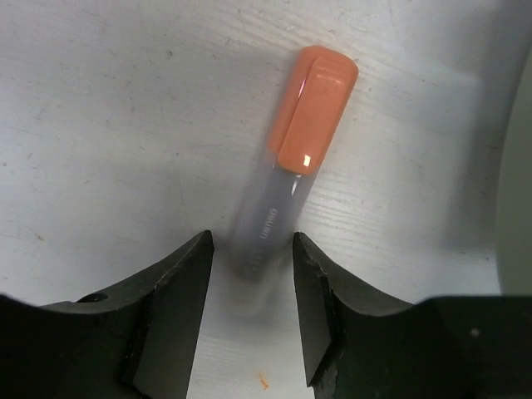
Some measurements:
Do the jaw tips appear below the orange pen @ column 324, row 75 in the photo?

Yes.

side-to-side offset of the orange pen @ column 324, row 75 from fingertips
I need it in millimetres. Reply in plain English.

To be in line with the orange pen, the fingertips should slide 26 millimetres right.

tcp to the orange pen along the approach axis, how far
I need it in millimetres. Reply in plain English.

The along-axis distance from the fingertips to the orange pen works out to 25 millimetres.

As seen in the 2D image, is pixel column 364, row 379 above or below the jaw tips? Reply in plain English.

Pixel column 364, row 379 appears below the jaw tips in the 2D image.

